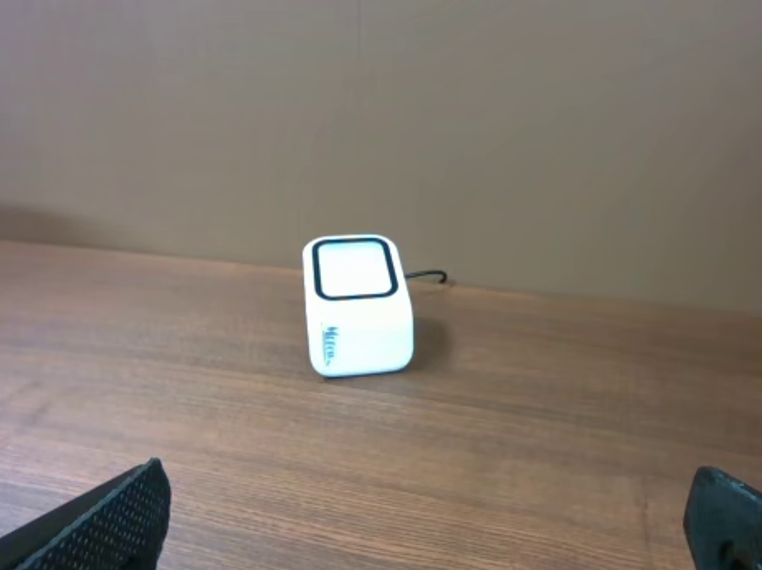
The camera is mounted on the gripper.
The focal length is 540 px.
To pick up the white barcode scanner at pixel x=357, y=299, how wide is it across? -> 0.090 m
